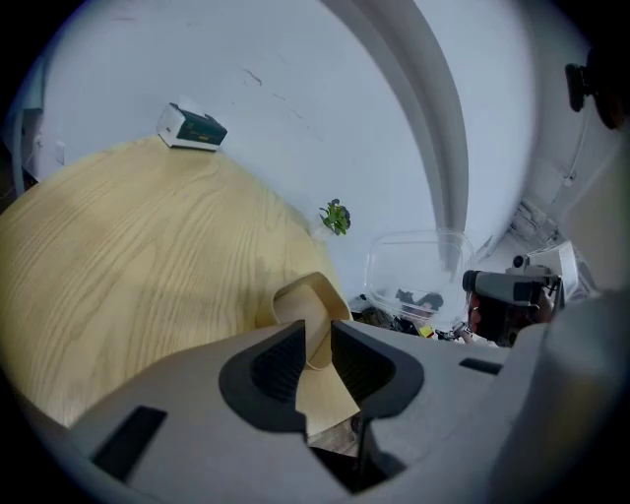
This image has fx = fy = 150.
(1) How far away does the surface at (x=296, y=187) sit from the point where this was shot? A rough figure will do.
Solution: 55 cm
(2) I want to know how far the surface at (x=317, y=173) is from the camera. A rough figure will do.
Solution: 53 cm
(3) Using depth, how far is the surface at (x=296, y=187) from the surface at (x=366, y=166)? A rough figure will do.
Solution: 30 cm
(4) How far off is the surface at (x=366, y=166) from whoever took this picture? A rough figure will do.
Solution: 55 cm
